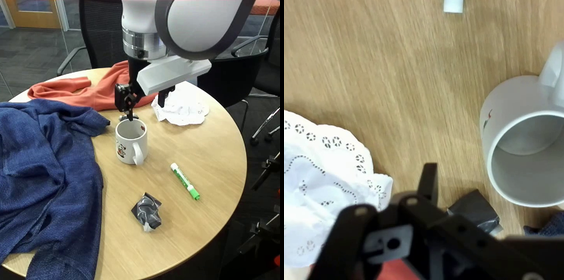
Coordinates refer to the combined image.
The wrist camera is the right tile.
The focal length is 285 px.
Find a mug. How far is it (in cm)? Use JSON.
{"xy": [539, 155], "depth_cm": 31.6}
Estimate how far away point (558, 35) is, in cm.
28.2
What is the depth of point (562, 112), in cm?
21.2
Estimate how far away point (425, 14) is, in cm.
27.9
